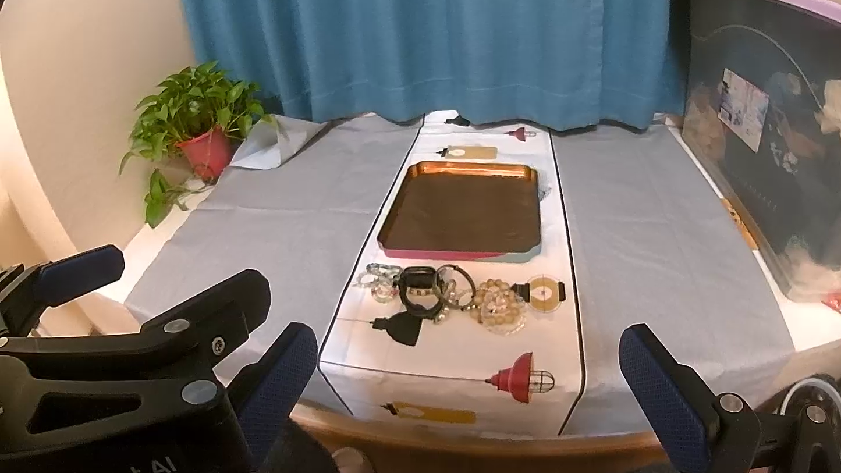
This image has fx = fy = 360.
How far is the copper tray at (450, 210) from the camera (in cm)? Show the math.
Actual span ≈ 25.7 cm
Edge pixels: (390, 208), (539, 215)
Span in the image = √((539 − 390)² + (215 − 208)²) = 149 px
Distance = focal length × actual span ÷ span in the image = 360 × 25.7 ÷ 149 = 62.1 cm
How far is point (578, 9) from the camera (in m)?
0.61
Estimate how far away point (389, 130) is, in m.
0.89
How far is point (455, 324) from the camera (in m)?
0.43
